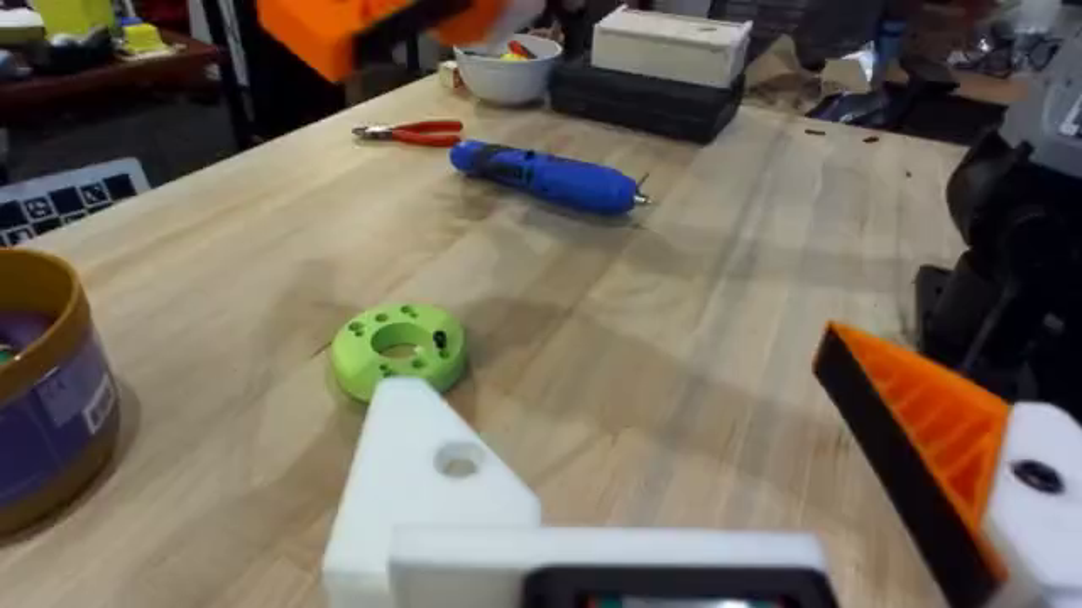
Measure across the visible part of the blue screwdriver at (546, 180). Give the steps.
Physical span ≈ 4.6 cm
Edge pixels: (542, 200), (552, 154)
Apparent span = sqrt((552 - 542)^2 + (200 - 154)^2) = 47 px
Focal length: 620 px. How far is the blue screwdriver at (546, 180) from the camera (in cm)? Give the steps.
Distance from the camera = focal length * physical span / apparent span = 620 * 4.6 / 47 = 60.7 cm
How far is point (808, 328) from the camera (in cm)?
47.5
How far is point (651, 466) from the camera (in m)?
0.360
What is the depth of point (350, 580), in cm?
12.2
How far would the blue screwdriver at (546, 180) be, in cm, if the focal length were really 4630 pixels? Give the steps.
Distance from the camera = focal length * physical span / apparent span = 4630 * 4.6 / 47 = 453.1 cm
